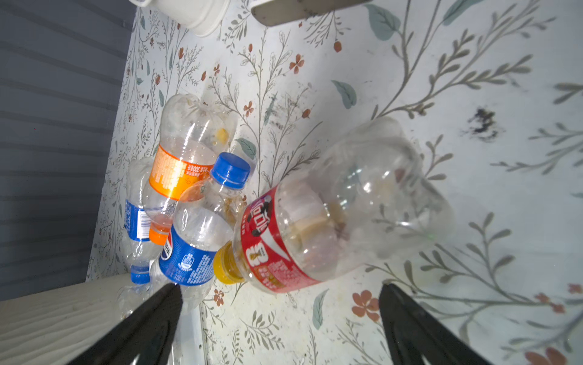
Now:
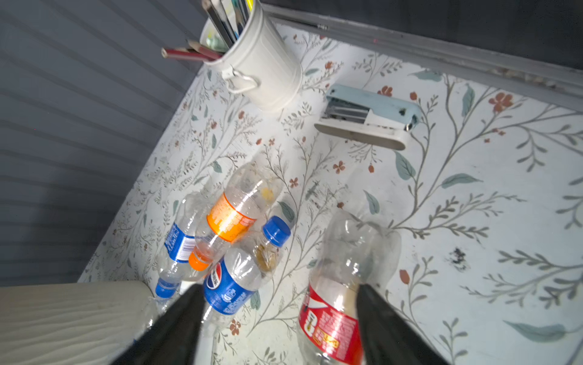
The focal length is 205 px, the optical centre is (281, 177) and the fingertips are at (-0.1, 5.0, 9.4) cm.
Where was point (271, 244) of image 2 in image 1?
[228, 188]
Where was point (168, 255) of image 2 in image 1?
[129, 236]
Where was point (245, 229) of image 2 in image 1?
[197, 180]
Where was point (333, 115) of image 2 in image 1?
out of view
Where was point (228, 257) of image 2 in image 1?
[176, 218]
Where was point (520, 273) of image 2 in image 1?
out of view
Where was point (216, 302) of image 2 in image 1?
[175, 274]
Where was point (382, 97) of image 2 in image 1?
out of view
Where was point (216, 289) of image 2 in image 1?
[169, 259]
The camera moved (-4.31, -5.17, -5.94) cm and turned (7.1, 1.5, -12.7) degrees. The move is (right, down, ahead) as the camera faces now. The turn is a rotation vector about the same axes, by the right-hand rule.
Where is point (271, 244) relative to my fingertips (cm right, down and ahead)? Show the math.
In image 1: (228, 188)
Lens distortion: small
Corrected for the turn = (228, 188) rotated by (-7.1, -1.5, 12.7) degrees = (218, 201)
Parallax in x = 218 − 271 = -53 px
Pixels from centre = 218 − 281 = -63 px
Depth = (focal length × move right − pixels from centre × move ahead) ÷ parallax = (205 × (-4.31) − (-63) × (-5.94)) ÷ (-53) = (-883.55 − 374.22) ÷ (-53) = -1257.77 ÷ (-53) = 23.7 cm
Right of the camera ≈ -1.1 cm
Down from the camera ≈ 7.2 cm
From the fingertips = (right, down, depth) − fingertips = (-1.1, 7.2, 23.7) − (-0.1, 5.0, 9.4) = (-1.0, 2.2, 14.3) cm
Would the fingertips close on that exact spot? no
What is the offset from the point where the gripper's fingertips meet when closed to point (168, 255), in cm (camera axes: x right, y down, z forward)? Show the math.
In image 1: (129, 236)
Lens distortion: small
Corrected for the turn = (129, 236) rotated by (-7.1, -1.5, 12.7) degrees = (102, 228)
Parallax in x = 102 − 168 = -66 px
Pixels from centre = 102 − 281 = -179 px
Depth = (focal length × move right − pixels from centre × move ahead) ÷ parallax = (205 × (-4.31) − (-179) × (-5.94)) ÷ (-66) = (-883.55 − 1063.26) ÷ (-66) = -1946.81 ÷ (-66) = 29.5 cm
Right of the camera ≈ -16.2 cm
Down from the camera ≈ 10.4 cm
From the fingertips = (right, down, depth) − fingertips = (-16.2, 10.4, 29.5) − (-0.1, 5.0, 9.4) = (-16.1, 5.4, 20.1) cm
Would the fingertips close on that exact spot? no
